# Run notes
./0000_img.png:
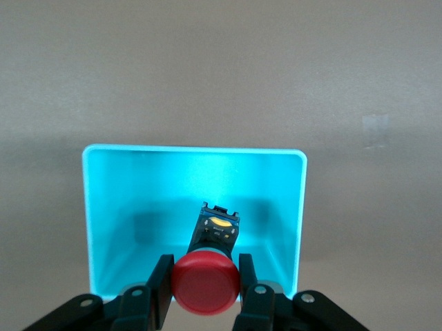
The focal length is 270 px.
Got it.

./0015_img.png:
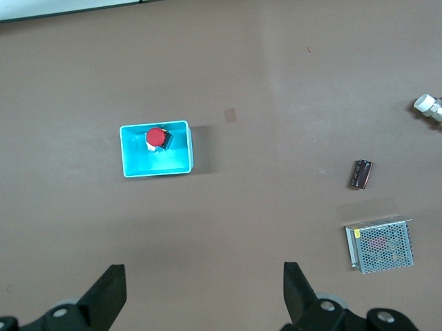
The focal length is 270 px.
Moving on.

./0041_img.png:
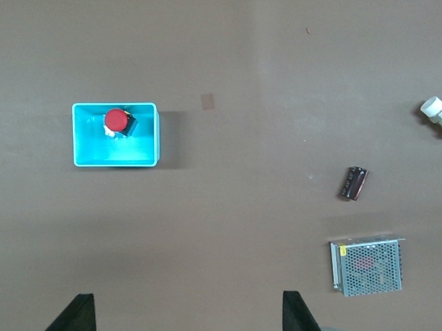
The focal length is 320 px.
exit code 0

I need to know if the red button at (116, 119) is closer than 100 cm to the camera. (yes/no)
Yes
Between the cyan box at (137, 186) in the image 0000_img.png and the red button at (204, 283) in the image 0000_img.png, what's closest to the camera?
The red button
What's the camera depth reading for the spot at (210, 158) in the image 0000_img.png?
24.0 cm
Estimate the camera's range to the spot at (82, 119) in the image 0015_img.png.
63.2 cm
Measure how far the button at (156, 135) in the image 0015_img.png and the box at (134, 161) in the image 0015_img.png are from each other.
10.3 cm
